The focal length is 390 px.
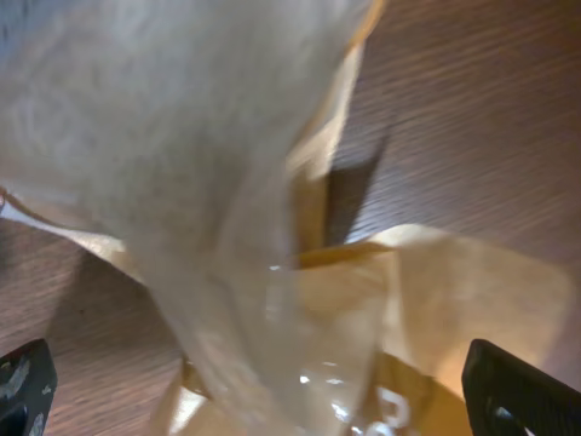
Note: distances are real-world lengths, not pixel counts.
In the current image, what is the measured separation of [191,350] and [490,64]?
143 millimetres

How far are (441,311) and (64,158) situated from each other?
0.16m

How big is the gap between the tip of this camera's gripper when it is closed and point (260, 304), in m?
0.04

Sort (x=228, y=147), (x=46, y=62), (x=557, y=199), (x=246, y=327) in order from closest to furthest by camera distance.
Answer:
(x=46, y=62) < (x=228, y=147) < (x=246, y=327) < (x=557, y=199)

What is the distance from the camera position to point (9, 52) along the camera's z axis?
0.289 feet

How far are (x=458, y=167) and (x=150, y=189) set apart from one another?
0.360ft

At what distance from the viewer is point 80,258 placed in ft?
0.38

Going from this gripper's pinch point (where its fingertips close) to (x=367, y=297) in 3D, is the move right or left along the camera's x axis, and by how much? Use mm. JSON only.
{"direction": "right", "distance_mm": 36}

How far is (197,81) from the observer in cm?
10.4

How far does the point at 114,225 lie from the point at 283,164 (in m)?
0.05

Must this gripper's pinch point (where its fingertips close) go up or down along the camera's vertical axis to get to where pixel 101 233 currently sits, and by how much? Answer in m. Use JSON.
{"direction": "up", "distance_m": 0.030}

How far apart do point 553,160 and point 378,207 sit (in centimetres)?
7.9

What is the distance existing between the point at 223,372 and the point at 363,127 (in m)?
0.10

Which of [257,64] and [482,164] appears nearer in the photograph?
[257,64]

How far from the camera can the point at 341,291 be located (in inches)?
5.84

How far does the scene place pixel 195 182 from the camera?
11.4 centimetres

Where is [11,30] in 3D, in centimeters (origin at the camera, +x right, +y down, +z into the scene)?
(-6.5, -4.4, 8.7)

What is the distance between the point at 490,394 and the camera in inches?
3.41

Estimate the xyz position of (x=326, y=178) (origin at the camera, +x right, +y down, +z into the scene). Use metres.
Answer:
(0.012, -0.013, 0.133)

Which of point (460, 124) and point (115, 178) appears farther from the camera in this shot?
point (460, 124)

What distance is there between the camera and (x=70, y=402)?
5.20 inches

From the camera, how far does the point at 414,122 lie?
0.449 feet

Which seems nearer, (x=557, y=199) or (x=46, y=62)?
(x=46, y=62)

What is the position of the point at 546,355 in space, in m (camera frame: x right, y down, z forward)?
(0.134, 0.072, 0.214)

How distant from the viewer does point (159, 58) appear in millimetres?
99

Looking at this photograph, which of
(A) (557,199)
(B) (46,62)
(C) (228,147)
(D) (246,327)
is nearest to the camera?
(B) (46,62)

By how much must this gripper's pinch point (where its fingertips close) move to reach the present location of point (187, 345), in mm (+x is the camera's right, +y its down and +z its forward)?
(-29, 10, 41)
